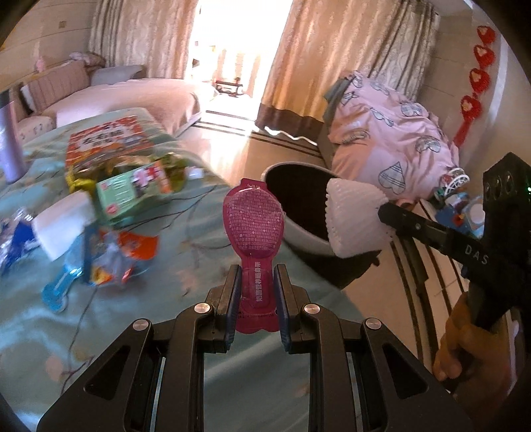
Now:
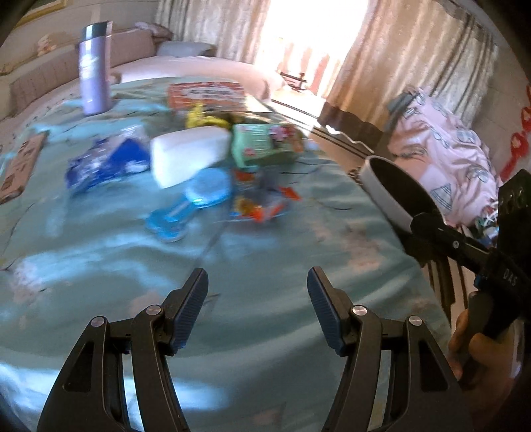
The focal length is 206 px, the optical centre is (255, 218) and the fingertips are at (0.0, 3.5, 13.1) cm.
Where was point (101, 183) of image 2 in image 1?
[15, 262]
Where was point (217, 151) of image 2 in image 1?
[85, 216]
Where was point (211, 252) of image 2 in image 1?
[85, 319]
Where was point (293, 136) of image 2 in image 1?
[159, 176]
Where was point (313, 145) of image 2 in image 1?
[197, 172]
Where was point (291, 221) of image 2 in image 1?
[156, 276]
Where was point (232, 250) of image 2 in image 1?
[101, 316]
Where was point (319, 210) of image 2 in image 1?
[190, 254]
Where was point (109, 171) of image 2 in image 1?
[14, 253]
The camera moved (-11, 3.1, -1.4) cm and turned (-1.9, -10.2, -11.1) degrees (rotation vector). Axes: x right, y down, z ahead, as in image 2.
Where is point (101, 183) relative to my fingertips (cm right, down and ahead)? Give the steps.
Same point in image 1: (15, 262)
Lens distortion: too large to triangulate
Depth by eye ≈ 17.9 cm
Right of the camera ≈ -17.3 cm
Down from the camera ≈ -3.9 cm
Offset = (right, down, depth) − fingertips = (-17.3, -3.9, 17.9) − (0.0, 3.5, 13.1) = (-17.3, -7.4, 4.8) cm
Would closing now pinch that exact spot? no
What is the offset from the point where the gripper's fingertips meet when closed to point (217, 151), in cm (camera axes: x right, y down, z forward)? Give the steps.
Same point in image 1: (85, 216)
Lens distortion: too large to triangulate
Depth by eye ≈ 21.0 cm
Right of the camera ≈ -4.1 cm
Down from the camera ≈ -7.2 cm
Offset = (right, down, depth) − fingertips = (-4.1, -7.2, 21.0) − (0.0, 3.5, 13.1) = (-4.1, -10.7, 7.9) cm
Would closing now pinch that exact spot? no
